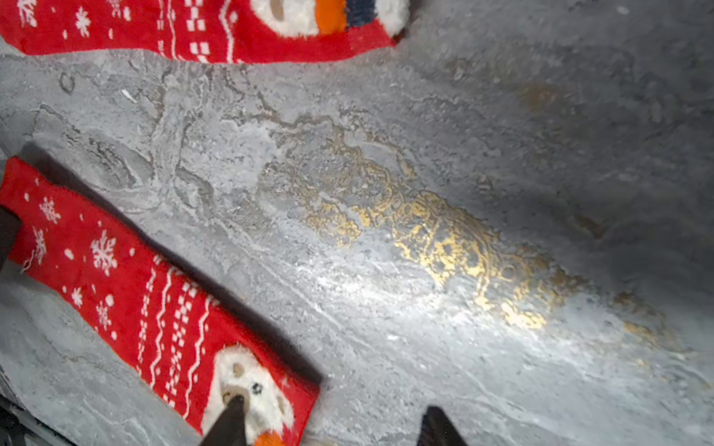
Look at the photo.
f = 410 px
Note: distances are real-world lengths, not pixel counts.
### How far is the spot at <16, 319> from the spot at <506, 437>? Tell me briefly.
About 35.4 centimeters apart.

### How far is the spot at <145, 220> from the spot at <122, 46>? Tell me briefly.
About 8.1 centimeters apart.

### How far is the spot at <381, 15> from the spot at <453, 311>? Tell me briefly.
About 9.6 centimeters apart.

### How far is the spot at <506, 437> from me, looking through this camera? Tell me briefly.
About 15.2 centimeters from the camera.

### Figure out whether the spot at <145, 220> or the spot at <381, 15> is nearer the camera. Tell me briefly.
Going with the spot at <381, 15>.

### How far off is the spot at <399, 229> from whoever took this picture? Tell me briefly.
Somewhere near 15.1 centimeters.

### Which has the larger distance to the camera, the spot at <453, 311> or the spot at <122, 46>? Tell me briefly.
The spot at <122, 46> sits farther back.

### For this image, determine the depth of the spot at <16, 319>. Tell me briefly.
The spot at <16, 319> sits about 31.1 centimeters away.

